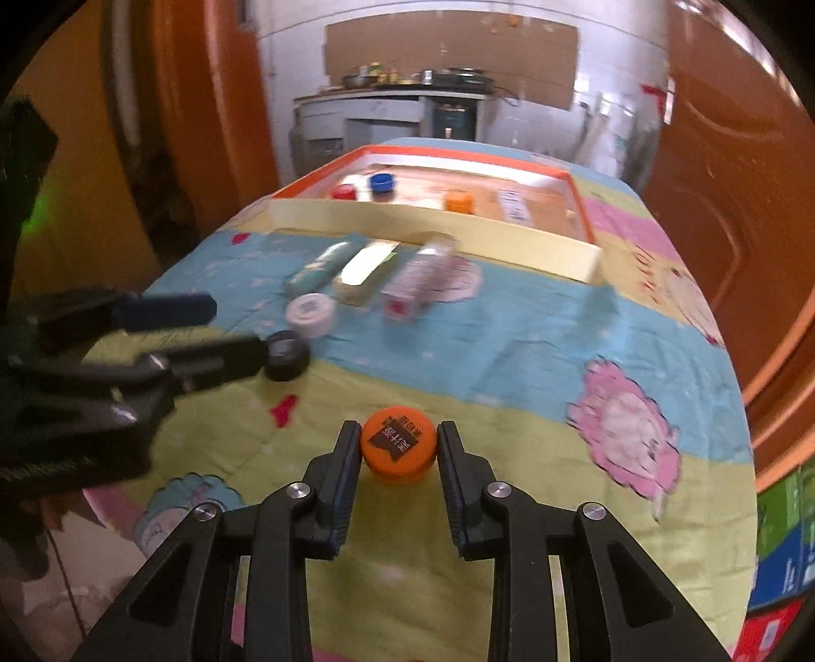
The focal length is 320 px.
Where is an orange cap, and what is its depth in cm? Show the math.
Pixel: (397, 440)
Endpoints: (398, 406), (398, 484)
Span in pixels = 484 - 406 = 78 px
Actual span: about 3.0 cm
Depth = focal length * actual span / span in pixels = 320 * 3.0 / 78 = 12.3 cm
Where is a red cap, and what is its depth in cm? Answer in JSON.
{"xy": [344, 191], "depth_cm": 30.5}
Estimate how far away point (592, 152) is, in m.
1.032
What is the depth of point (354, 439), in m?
0.109
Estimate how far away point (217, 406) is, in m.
0.151
